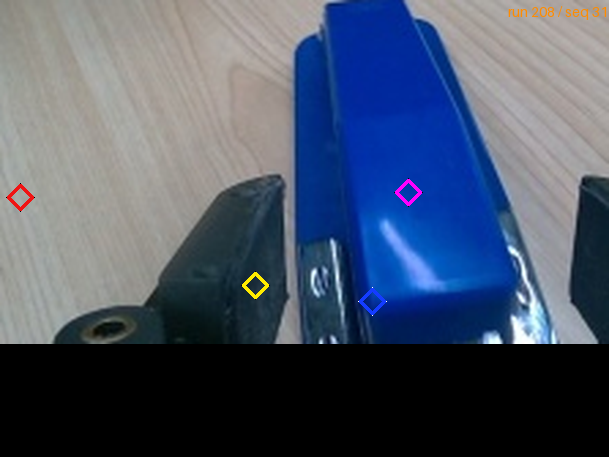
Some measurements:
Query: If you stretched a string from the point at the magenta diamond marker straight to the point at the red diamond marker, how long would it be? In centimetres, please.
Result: Roughly 14.1 centimeters
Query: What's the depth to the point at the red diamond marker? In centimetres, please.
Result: Roughly 19.4 centimeters
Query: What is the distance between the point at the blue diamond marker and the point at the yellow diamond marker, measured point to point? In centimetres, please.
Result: Roughly 1.8 centimeters
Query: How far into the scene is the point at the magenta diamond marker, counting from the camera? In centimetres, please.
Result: Roughly 9.8 centimeters
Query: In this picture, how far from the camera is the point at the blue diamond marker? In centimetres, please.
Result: Roughly 8.6 centimeters
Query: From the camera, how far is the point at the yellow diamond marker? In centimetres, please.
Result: Roughly 7.9 centimeters
